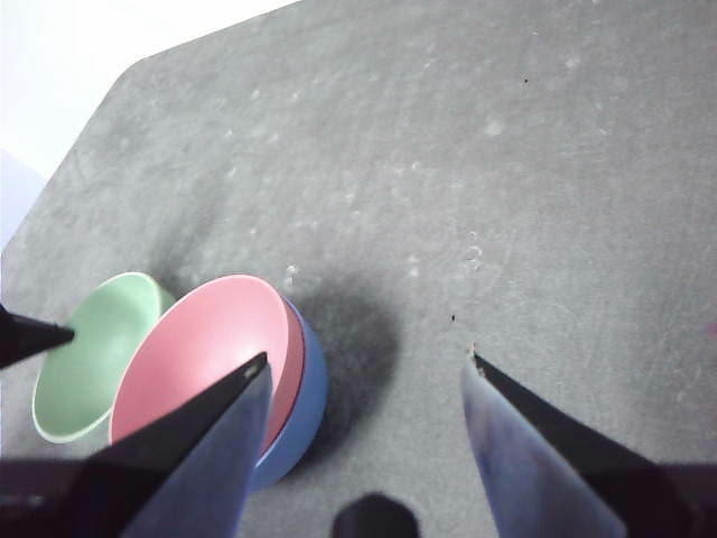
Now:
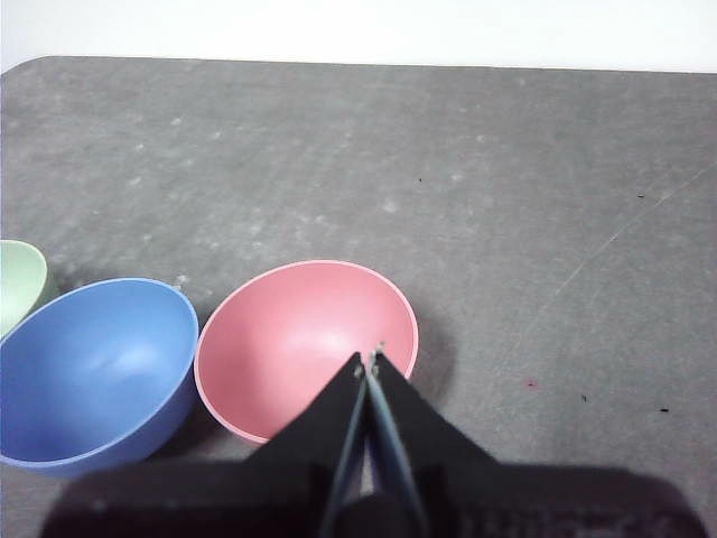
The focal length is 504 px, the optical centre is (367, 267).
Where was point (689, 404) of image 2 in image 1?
out of view
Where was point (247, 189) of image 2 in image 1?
[334, 152]
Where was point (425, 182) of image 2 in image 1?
[532, 81]
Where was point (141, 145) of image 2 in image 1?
[230, 130]
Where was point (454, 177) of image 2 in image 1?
[569, 64]
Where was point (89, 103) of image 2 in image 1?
[178, 100]
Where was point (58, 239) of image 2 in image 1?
[181, 251]
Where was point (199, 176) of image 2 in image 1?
[287, 150]
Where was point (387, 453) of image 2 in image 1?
on the gripper
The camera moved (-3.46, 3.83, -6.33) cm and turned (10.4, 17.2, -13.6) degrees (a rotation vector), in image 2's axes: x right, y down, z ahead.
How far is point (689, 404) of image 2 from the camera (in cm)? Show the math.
In image 1: out of view, so can't triangulate
Estimated depth ≈ 35.5 cm
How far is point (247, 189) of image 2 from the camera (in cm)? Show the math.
In image 1: (334, 152)
Lens distortion: small
Without the rotation = (334, 152) rotated by (-10.4, -17.2, 13.6) degrees = (197, 218)
Shift in x = 197 - 247 = -50 px
Pixels from centre = 197 - 367 = -170 px
Depth = (focal length * move right - pixels from centre * move ahead) / shift = (504 * (-3.46) - (-170) * (-6.33)) / (-50) = (-1743.84 - 1076.1) / (-50) = -2819.94 / (-50) = 56.4 cm
